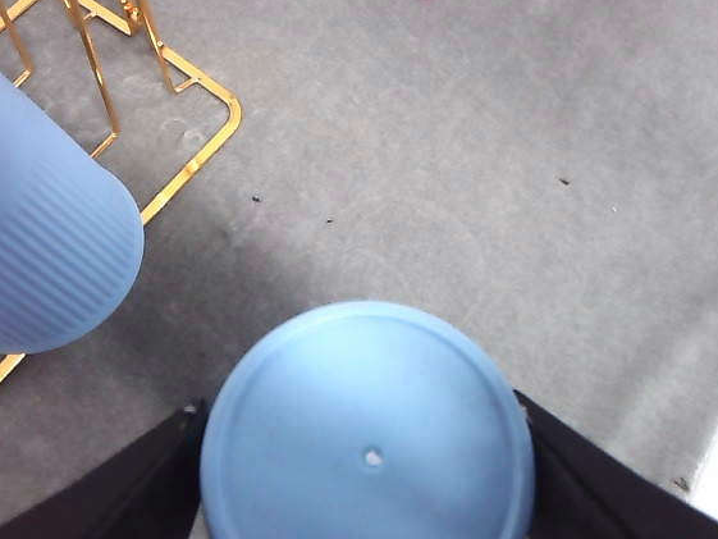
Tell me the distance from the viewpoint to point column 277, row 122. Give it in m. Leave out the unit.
0.308
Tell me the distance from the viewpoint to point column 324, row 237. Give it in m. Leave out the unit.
0.292
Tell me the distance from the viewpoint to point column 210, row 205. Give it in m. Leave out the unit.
0.290
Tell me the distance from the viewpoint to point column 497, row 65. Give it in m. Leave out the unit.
0.336
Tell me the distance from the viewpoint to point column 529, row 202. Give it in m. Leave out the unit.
0.313
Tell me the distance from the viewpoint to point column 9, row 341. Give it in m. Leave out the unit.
0.202
